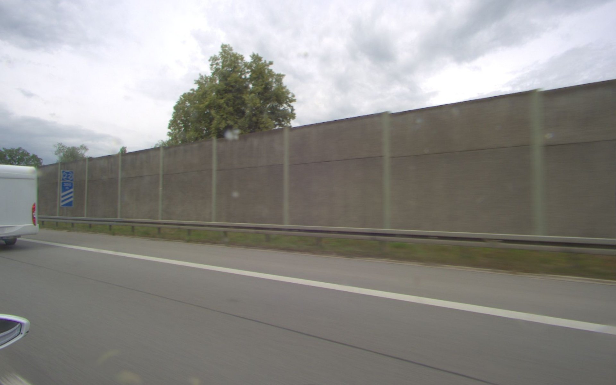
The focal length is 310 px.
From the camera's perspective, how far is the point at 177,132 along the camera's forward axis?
35.2 meters

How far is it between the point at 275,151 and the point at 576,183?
30.8 ft

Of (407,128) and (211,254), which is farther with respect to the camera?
(407,128)

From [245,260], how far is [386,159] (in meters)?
5.46

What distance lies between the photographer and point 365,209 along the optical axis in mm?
10532

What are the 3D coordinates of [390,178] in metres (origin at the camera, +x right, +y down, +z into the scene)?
(2.64, -0.62, 10.12)

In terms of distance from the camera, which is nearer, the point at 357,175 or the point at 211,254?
the point at 211,254

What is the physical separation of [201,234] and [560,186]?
454 inches

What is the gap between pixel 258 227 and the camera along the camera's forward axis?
10.4 m

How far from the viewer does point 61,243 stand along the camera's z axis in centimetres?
1129

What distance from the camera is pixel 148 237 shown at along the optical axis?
44.5ft

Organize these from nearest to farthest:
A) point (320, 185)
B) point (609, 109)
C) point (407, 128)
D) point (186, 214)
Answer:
point (609, 109), point (407, 128), point (320, 185), point (186, 214)

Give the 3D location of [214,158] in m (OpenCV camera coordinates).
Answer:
(-4.28, -1.77, 14.41)

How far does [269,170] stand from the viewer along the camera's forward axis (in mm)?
12698

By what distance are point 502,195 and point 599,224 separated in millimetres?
2074

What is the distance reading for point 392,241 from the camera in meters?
8.03

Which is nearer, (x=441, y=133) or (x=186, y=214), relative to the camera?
(x=441, y=133)

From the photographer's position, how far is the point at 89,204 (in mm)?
20429

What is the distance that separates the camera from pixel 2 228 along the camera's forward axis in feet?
29.5

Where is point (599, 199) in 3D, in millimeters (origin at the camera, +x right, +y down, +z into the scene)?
(6925, 31, 7496)

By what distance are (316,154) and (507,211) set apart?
20.4 ft

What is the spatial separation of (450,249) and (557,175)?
3132mm

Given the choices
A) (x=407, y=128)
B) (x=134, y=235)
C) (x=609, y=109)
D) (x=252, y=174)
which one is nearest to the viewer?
(x=609, y=109)
